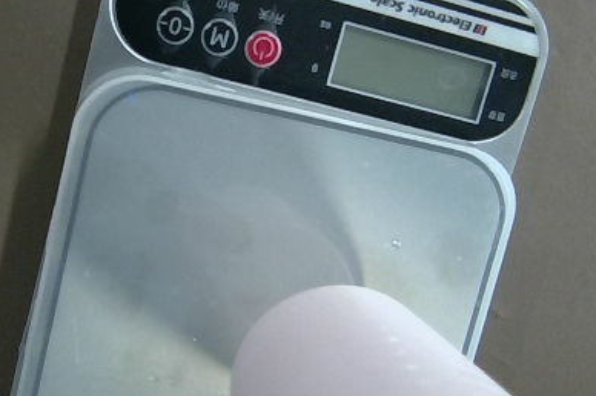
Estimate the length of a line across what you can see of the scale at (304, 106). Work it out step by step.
Actual size ~ 14.4 cm
Opposite edges: (59, 194), (490, 295)
Size in the image = sqrt((490 - 59)**2 + (295 - 194)**2) = 443 px
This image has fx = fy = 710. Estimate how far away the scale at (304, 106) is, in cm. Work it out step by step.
Distance from the camera = focal length * actual size / size in the image = 710 * 14.4 / 443 = 23.1 cm
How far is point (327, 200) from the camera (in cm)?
22.5
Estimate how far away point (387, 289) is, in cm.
23.2
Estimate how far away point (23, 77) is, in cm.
24.2
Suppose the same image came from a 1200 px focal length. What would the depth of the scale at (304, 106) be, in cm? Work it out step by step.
Distance from the camera = focal length * actual size / size in the image = 1200 * 14.4 / 443 = 39.0 cm
